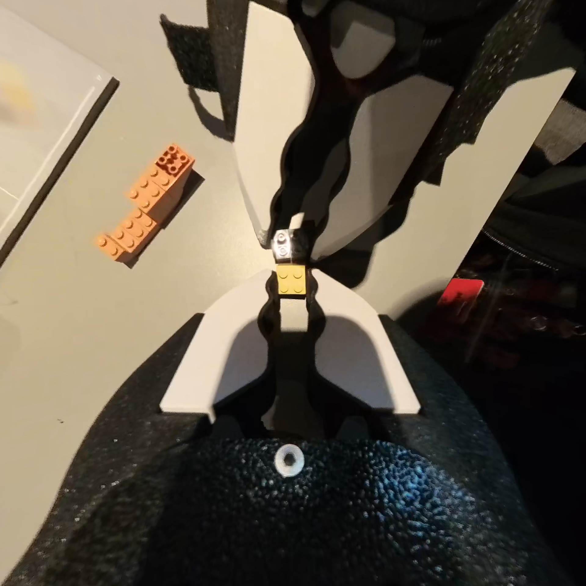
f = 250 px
Q1. Given the orange stepped build near (144, 206) and the spot at (226, 296), return the one farther from the camera.
A1. The orange stepped build near (144, 206).

Q2. How far is the spot at (175, 155) from me, looking through this camera?
A2. 13.7 cm.

Q3. So how far away from us is the yellow brick near (291, 280) in this picture?
A3. 13.5 cm.

Q4. Estimate the distance that separates the yellow brick near (291, 280) and the orange stepped build near (144, 206).
A4. 8.8 cm.

Q5. Hey, which is nearer the camera, the spot at (561, 453) or the spot at (166, 486)?
A5. The spot at (166, 486).

Q6. From where this photo was taken, how far away is the spot at (396, 234)?
A6. 15.2 cm.

Q7. is the camera less than 8 cm away from the spot at (405, 201)
(Y/N)
A7. N.

Q8. What is the depth value of the spot at (207, 229)?
A8. 15.3 cm.

